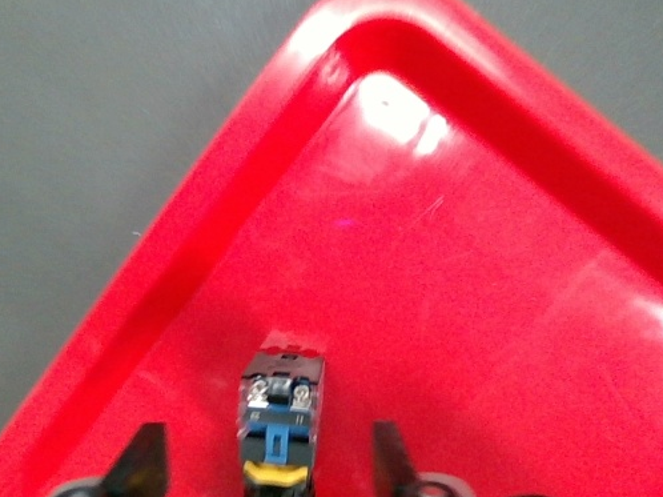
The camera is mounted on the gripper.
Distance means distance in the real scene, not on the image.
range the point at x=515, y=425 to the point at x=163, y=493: 147 mm
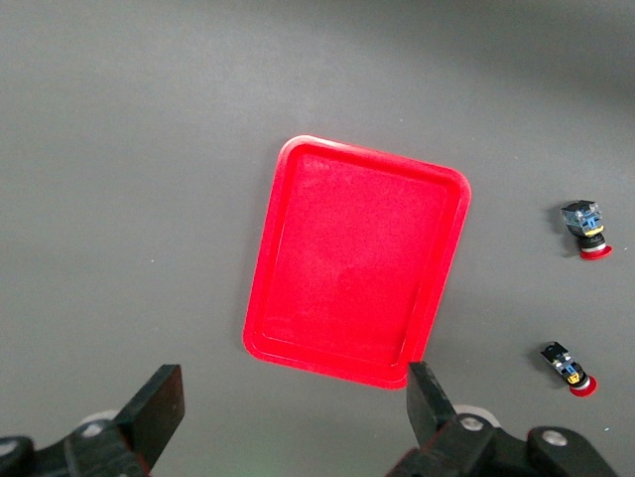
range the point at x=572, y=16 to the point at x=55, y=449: 660 mm
